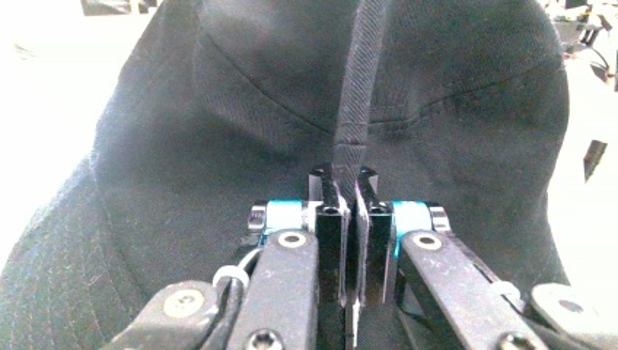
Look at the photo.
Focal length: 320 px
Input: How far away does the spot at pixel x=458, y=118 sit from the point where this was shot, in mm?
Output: 155 mm
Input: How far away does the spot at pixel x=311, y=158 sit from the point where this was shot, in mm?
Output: 144 mm
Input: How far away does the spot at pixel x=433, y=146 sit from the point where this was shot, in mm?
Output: 155 mm
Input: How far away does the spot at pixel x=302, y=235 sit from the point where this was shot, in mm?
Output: 74 mm
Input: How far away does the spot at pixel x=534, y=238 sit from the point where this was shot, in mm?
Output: 166 mm
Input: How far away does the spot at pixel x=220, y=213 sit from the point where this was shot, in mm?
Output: 135 mm
